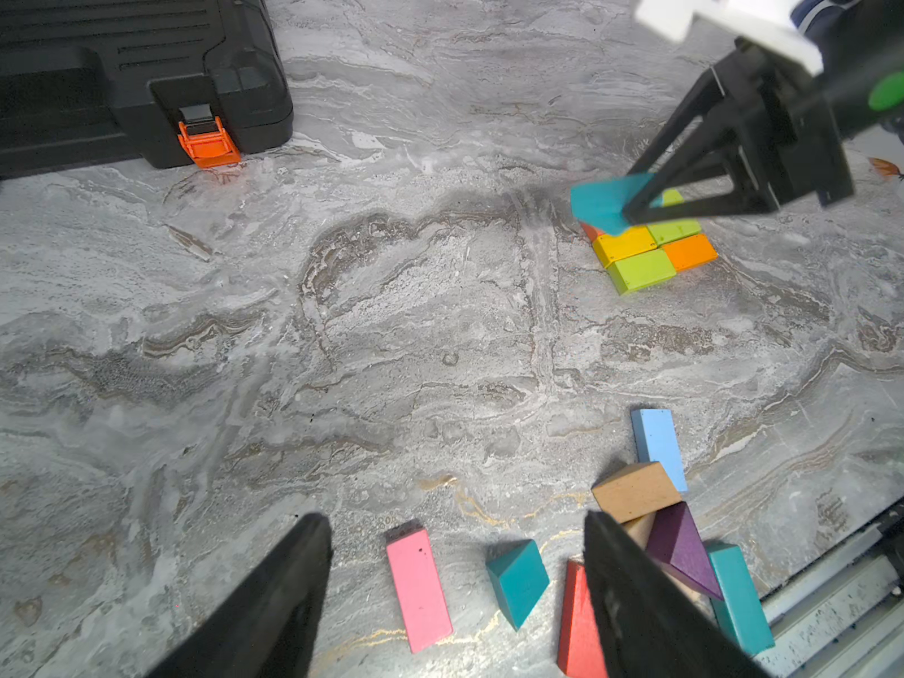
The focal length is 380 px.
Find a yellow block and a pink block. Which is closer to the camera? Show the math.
Yellow block: pixel (612, 248), depth ≈ 37.4 cm
Pink block: pixel (427, 622), depth ≈ 24.7 cm
Comparison: 24.7 < 37.4
Answer: pink block
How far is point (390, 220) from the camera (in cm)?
36.5
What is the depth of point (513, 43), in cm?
48.5
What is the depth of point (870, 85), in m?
0.175
